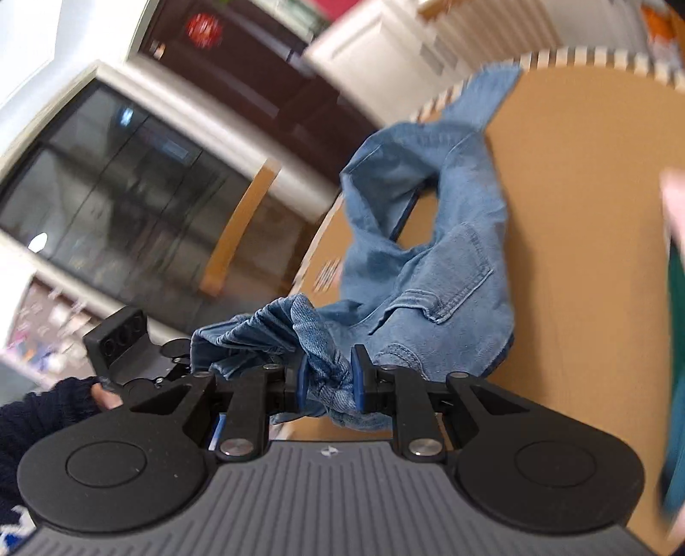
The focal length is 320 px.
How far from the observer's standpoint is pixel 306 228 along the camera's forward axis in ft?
8.047

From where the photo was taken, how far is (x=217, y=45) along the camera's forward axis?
4.675ft

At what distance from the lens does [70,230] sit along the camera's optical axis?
1404 mm

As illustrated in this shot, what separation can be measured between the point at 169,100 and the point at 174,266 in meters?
1.136

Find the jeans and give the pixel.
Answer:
(450, 257)

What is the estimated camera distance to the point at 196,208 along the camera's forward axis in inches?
78.53

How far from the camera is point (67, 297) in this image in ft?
3.889

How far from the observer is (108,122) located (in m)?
1.556

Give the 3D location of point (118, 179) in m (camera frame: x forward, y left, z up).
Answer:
(1.646, 1.426, 0.691)

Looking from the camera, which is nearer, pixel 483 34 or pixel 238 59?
pixel 483 34

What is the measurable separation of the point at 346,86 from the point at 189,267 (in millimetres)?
1437

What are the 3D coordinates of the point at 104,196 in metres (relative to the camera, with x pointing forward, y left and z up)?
(1.576, 1.477, 0.562)

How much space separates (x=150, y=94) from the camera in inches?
63.13

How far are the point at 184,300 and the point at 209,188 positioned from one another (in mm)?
815

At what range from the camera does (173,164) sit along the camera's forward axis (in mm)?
1898

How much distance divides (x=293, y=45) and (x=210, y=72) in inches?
24.31

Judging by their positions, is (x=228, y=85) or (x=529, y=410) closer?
(x=529, y=410)

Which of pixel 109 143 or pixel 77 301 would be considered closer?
pixel 77 301
